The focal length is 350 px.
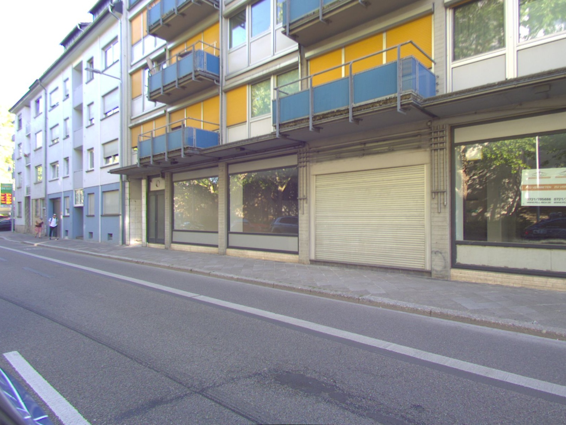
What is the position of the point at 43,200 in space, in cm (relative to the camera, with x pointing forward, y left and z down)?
(3070, 2045, -100)

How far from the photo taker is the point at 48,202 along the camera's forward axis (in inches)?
1153

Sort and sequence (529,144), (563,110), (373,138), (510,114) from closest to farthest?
1. (563,110)
2. (510,114)
3. (529,144)
4. (373,138)

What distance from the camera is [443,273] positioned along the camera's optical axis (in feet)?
25.5

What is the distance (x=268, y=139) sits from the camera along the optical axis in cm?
1014

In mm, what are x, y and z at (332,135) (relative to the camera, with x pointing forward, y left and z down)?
(9528, -1355, -2036)

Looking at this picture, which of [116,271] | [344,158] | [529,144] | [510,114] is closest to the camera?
[510,114]

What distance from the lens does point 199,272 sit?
10222 mm

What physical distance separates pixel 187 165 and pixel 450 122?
10509 mm

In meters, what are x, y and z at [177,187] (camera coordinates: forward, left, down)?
(16.14, 4.78, -1.08)

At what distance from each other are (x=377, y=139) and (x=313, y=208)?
8.96ft

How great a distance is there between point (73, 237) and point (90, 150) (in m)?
6.40

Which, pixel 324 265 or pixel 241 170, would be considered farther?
pixel 241 170

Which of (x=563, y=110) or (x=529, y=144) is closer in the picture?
(x=563, y=110)

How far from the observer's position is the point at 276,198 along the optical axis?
68.5 ft

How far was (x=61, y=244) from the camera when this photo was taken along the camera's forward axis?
21.6m

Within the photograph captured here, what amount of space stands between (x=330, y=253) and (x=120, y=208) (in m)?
13.2

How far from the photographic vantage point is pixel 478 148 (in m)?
7.65

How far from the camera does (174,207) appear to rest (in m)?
16.1

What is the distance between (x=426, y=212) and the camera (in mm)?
8120

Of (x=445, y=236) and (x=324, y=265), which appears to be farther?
(x=324, y=265)

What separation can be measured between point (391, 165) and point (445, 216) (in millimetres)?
1813

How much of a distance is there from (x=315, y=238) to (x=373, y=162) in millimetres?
2751
